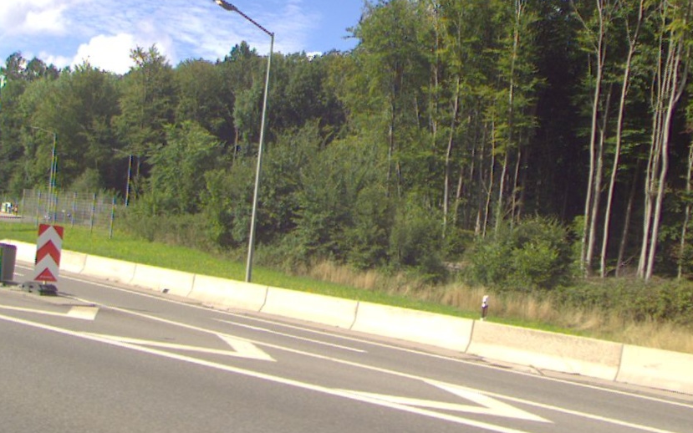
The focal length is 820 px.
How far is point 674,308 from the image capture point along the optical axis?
30.8m

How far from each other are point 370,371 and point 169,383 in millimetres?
4180

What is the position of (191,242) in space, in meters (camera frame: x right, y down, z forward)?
(-9.16, 1.53, 48.64)

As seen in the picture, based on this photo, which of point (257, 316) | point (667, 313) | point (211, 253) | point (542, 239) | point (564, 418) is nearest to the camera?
point (564, 418)

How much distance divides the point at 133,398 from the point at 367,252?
32667 millimetres

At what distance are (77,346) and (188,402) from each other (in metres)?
3.76

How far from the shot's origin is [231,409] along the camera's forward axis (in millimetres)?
8025

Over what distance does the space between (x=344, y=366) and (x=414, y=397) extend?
8.58 ft

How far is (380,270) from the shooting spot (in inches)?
1549

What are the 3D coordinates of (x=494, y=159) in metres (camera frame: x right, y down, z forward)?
(12.04, -4.45, 67.48)

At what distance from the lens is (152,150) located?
62.4 metres

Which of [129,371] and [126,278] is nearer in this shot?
[129,371]

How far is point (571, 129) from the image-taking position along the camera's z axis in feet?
254

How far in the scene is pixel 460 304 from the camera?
114ft

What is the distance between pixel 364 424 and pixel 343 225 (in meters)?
34.4

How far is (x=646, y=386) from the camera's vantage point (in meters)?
15.7

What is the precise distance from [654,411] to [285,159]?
3485cm

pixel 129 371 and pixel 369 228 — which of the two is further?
pixel 369 228

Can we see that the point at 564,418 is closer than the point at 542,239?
Yes

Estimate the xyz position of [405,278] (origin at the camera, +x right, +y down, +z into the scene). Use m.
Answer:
(2.73, 2.80, 38.16)

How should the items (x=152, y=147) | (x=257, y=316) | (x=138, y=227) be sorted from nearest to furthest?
1. (x=257, y=316)
2. (x=138, y=227)
3. (x=152, y=147)

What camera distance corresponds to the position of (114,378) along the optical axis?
29.1 ft

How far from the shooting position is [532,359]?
1754cm
